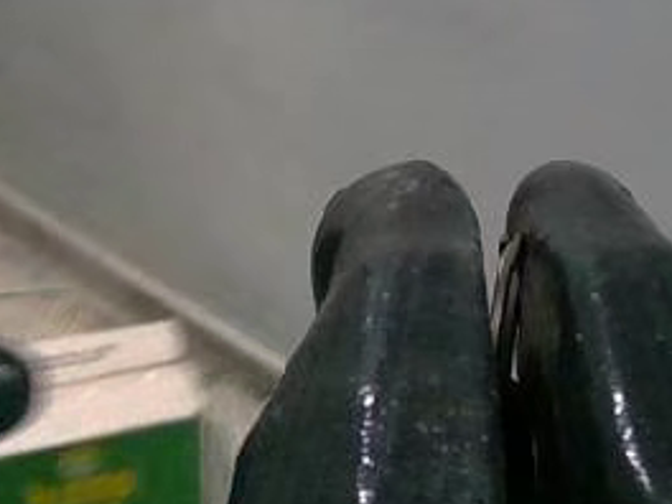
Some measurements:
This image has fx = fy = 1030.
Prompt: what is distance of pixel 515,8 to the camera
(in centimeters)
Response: Pixel 515,8 sits about 85.2 cm away.

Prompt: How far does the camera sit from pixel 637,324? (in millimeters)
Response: The depth is 64 mm.

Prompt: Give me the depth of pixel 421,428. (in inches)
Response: It's roughly 2.4 in from the lens.

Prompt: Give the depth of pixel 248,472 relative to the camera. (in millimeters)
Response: Estimated at 65 mm.

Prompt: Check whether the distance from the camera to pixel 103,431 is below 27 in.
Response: No

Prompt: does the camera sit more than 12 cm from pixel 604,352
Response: No

